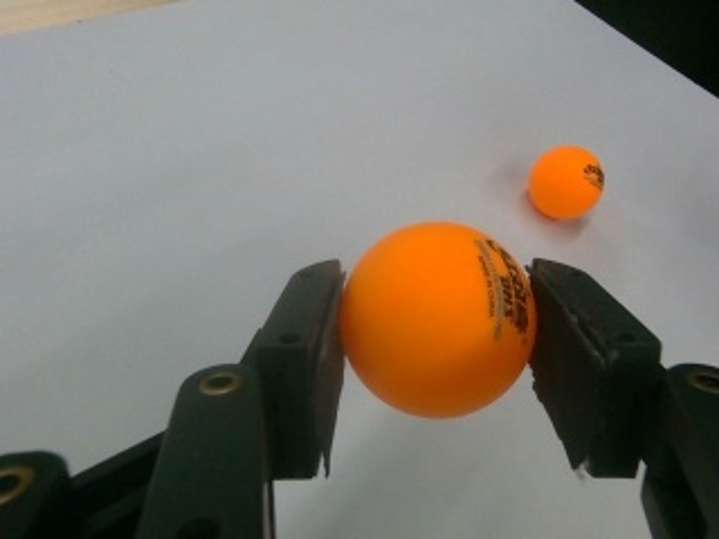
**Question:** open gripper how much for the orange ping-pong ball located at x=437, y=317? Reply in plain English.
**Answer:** From the image, the width of the orange ping-pong ball located at x=437, y=317 is estimated at 3.3 cm.

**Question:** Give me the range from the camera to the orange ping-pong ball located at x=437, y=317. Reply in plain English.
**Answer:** From the viewpoint of this photo, the orange ping-pong ball located at x=437, y=317 is 7.4 cm away.

